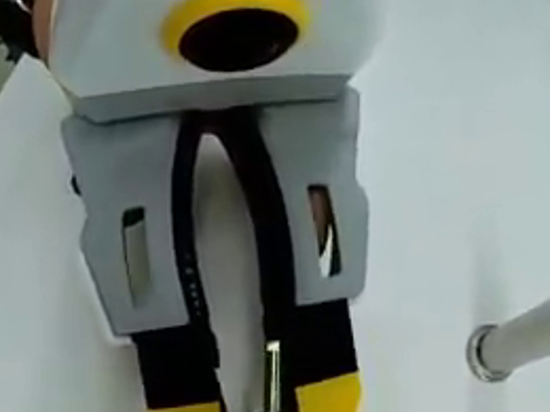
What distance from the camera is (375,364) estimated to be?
0.574 ft

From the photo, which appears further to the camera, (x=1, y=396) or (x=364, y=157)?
(x=364, y=157)

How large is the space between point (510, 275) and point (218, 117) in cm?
16.3

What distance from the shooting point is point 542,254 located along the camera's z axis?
21.1 centimetres

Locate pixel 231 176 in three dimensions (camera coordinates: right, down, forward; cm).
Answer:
(-2.1, -1.5, 21.7)

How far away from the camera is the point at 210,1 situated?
0.072m

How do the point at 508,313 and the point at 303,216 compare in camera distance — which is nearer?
the point at 303,216

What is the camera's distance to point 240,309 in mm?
183

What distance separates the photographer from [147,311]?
11.7 cm

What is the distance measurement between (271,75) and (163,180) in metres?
0.041

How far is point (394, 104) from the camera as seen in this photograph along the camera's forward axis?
0.252 metres

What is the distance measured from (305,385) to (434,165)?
0.505 ft

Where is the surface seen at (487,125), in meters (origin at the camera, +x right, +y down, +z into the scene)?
(0.130, -0.054, 0.254)

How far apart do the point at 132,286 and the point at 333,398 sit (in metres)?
0.067

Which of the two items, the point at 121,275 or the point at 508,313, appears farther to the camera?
the point at 508,313

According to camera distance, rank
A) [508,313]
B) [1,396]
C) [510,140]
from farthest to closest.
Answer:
[510,140], [508,313], [1,396]

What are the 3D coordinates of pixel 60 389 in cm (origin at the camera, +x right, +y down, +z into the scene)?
(-8.8, 7.3, 15.8)

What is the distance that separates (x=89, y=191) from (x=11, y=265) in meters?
0.104

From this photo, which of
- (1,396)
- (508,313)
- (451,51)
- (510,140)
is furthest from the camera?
(451,51)

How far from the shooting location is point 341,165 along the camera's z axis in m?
0.131

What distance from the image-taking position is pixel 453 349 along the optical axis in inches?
7.13

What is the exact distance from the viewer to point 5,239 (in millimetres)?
190

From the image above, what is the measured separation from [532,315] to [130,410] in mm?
160
